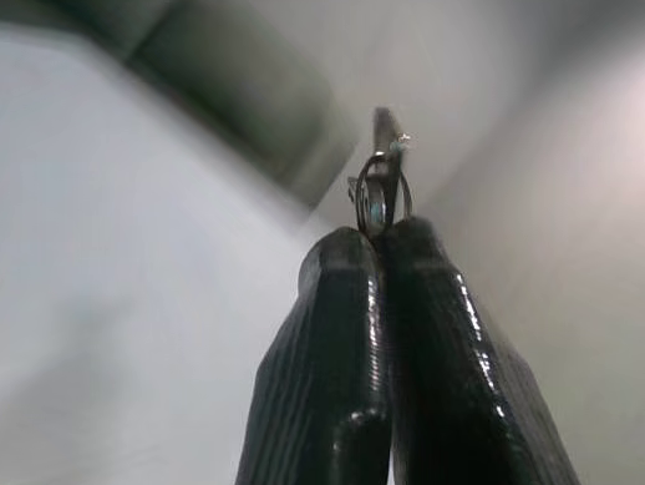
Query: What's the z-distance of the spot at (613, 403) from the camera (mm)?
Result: 817 mm
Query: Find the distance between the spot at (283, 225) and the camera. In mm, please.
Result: 677 mm
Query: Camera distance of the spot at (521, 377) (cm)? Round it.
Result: 6 cm
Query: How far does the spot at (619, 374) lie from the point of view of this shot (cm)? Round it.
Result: 84 cm
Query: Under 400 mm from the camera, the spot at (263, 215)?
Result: No
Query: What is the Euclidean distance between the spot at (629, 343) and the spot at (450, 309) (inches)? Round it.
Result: 38 in
